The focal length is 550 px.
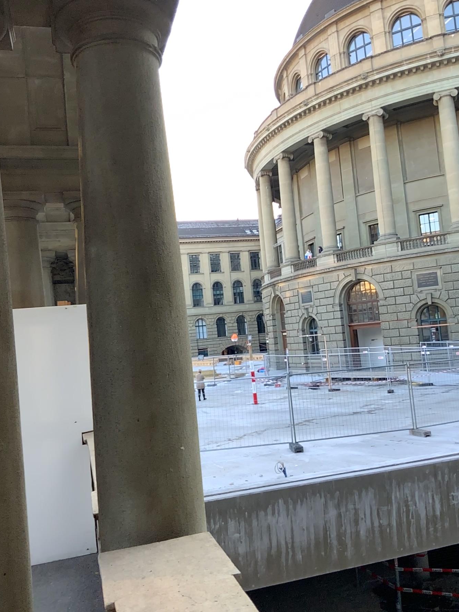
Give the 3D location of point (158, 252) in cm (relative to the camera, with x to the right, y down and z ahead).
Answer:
(-28, -21, 214)

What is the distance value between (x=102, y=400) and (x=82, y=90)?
1.25 meters

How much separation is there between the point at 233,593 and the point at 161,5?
2.16m

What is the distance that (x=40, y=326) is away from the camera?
4.81 meters

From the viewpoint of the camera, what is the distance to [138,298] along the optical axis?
2.07 meters

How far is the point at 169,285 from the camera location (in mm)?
2148

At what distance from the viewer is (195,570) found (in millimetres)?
1632

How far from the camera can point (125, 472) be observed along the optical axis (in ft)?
6.67

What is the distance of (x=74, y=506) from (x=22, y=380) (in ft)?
3.79

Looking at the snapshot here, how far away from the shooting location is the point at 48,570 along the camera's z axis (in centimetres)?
427

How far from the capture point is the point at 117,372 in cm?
204

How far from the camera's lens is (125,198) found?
2.09 meters

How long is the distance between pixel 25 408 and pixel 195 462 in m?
3.01

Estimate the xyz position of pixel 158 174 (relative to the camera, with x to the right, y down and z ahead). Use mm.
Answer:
(-288, -533, 2209)

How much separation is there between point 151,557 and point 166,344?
736 mm

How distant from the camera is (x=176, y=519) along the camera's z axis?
2027 mm

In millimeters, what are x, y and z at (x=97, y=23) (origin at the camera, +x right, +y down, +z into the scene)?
(-523, -1117, 2134)

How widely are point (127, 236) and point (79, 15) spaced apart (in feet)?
2.99
